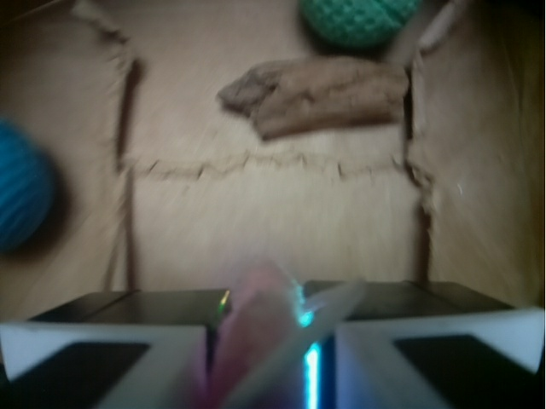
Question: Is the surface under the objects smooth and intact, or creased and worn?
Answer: It is creased and worn, with ragged lines running across it.

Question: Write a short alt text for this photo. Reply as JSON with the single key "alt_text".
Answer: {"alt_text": "Blurry view past a gripper of a brown chunk and two textured balls, one green and one blue, on creased cardboard."}

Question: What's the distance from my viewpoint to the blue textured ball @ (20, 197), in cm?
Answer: The distance between the lens and the blue textured ball @ (20, 197) is 7cm.

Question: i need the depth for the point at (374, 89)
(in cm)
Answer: The camera is separated from the point at (374, 89) by 9cm.

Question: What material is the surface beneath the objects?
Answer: Brown cardboard

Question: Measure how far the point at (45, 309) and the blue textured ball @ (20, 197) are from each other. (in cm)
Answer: A straight line from the point at (45, 309) to the blue textured ball @ (20, 197) would be 4cm long.

